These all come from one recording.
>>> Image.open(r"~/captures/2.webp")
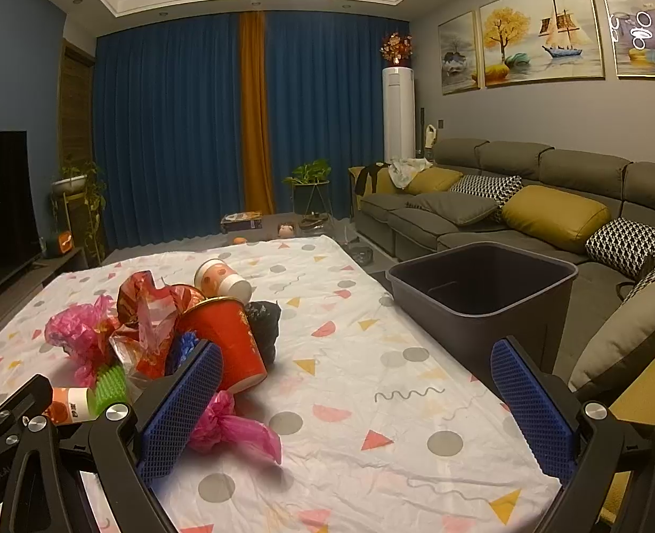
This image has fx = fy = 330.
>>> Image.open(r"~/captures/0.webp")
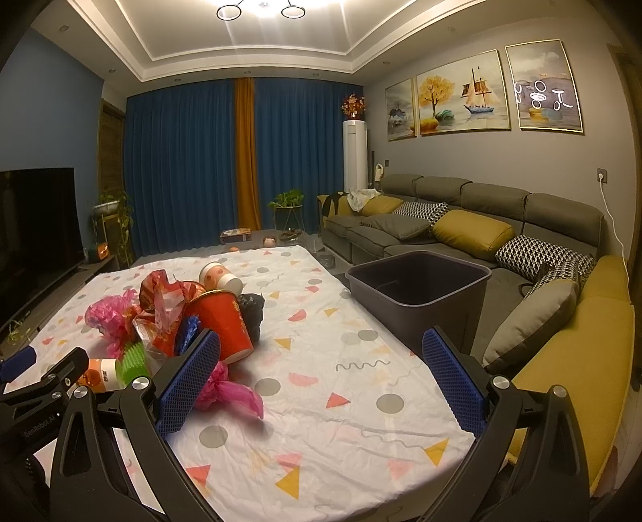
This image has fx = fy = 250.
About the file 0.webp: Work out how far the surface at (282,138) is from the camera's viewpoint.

About 315.8 centimetres

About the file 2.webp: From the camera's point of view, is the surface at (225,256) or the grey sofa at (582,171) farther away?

The grey sofa at (582,171)

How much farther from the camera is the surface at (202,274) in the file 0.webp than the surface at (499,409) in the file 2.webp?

21.3 centimetres

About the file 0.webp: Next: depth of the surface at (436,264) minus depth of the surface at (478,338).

About -13.2 centimetres

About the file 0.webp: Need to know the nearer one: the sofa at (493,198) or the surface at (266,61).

The sofa at (493,198)

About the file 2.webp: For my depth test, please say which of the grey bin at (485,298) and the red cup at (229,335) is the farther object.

The grey bin

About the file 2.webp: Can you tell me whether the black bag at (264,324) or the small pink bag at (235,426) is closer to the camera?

The small pink bag

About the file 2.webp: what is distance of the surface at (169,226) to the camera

About 321.8 centimetres

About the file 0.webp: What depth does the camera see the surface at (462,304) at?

About 35.6 centimetres

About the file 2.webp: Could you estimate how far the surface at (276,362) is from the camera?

About 37.9 centimetres

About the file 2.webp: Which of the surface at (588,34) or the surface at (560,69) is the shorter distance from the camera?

The surface at (588,34)

